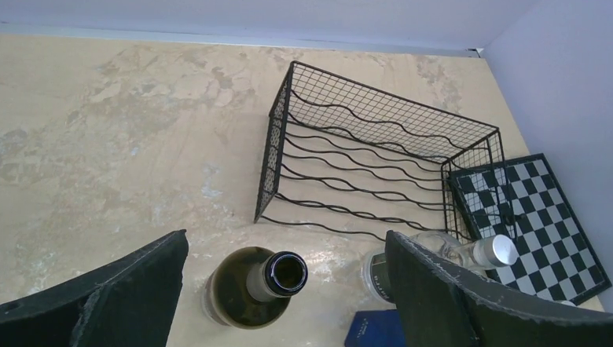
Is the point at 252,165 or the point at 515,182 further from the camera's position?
the point at 515,182

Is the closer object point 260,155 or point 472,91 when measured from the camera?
point 260,155

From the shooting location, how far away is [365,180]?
0.619 m

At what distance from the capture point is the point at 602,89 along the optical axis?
2.295 feet

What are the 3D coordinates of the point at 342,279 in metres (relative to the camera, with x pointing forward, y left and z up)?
(0.533, -0.057, -0.169)

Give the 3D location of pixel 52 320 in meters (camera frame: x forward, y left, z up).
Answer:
(0.066, 0.051, -0.029)

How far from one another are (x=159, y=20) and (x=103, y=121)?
0.685ft

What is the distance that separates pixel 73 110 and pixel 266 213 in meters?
0.323

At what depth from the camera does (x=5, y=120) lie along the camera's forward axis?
0.454m

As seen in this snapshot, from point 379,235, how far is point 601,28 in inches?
24.89

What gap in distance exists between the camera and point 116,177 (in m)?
0.475

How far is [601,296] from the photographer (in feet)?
2.361

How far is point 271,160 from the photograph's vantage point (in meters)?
0.507

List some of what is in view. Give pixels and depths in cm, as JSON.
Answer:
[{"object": "upright wine bottle", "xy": [233, 298], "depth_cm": 28.7}]

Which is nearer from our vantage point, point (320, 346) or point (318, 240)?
point (320, 346)

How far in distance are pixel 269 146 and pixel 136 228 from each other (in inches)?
9.02

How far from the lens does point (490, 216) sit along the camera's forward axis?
0.666 metres

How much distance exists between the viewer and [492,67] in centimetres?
91.2
